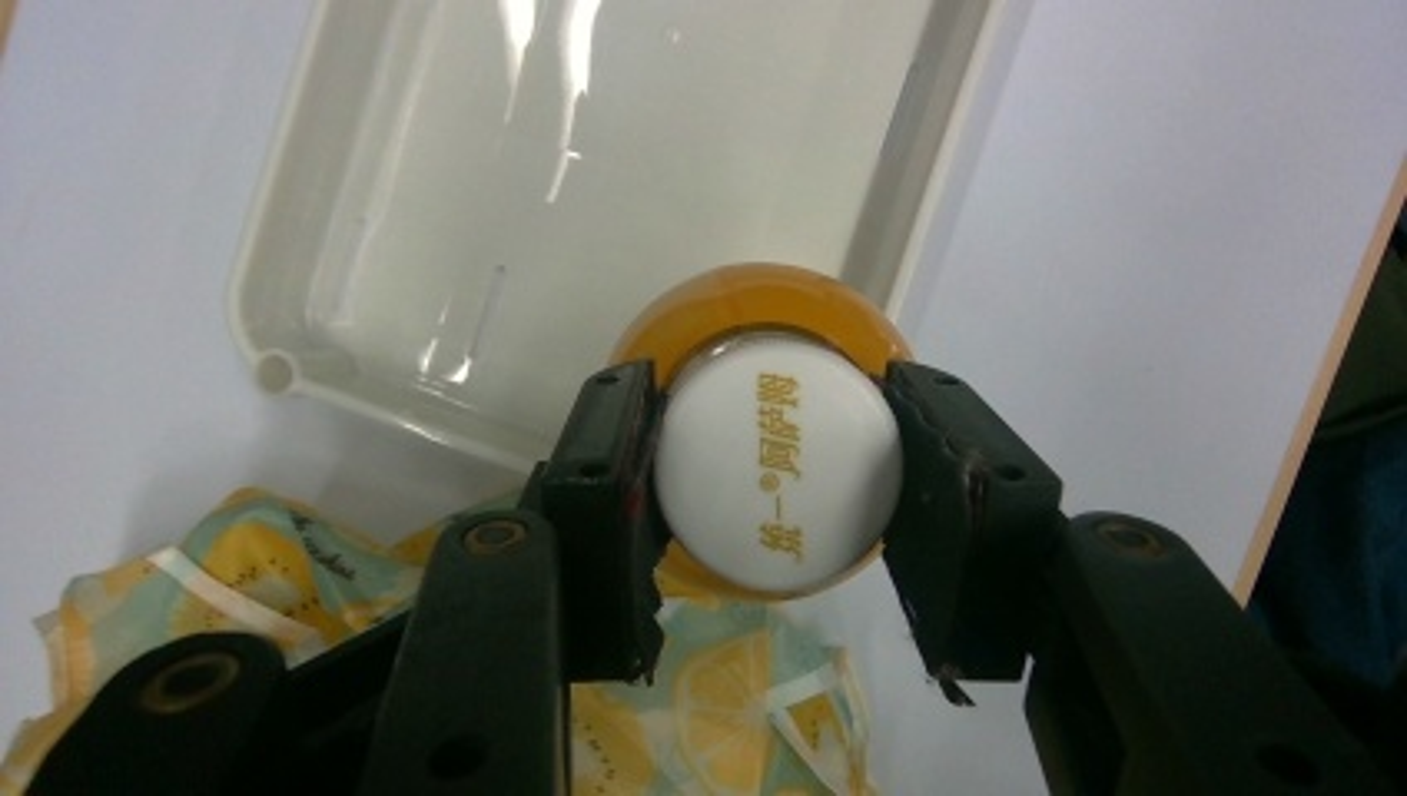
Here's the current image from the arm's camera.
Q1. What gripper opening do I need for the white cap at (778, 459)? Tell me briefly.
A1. The width of the white cap at (778, 459) is 3.1 centimeters.

